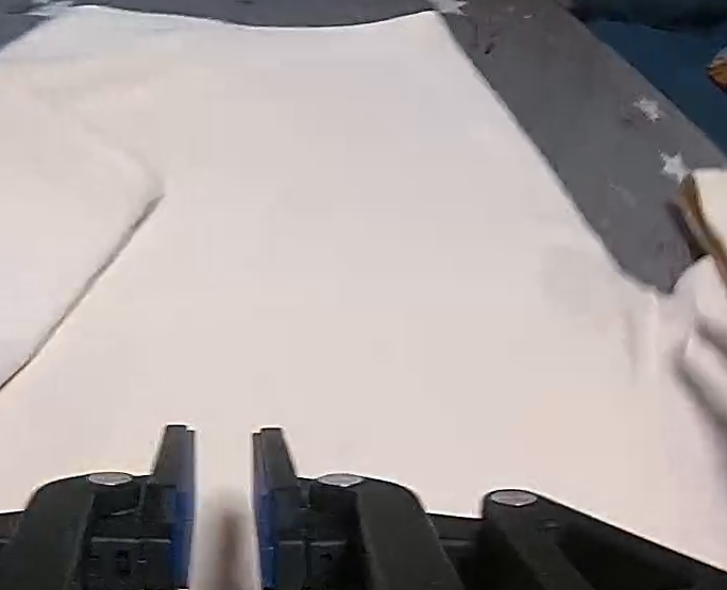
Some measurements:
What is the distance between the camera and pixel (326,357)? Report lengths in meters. 0.242 m
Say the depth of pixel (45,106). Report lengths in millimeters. 277 mm
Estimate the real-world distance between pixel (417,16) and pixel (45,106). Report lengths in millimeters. 204 mm
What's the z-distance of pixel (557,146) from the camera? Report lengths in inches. 14.8 in
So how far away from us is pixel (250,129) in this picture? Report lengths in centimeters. 30.3 cm
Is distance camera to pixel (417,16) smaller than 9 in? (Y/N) N
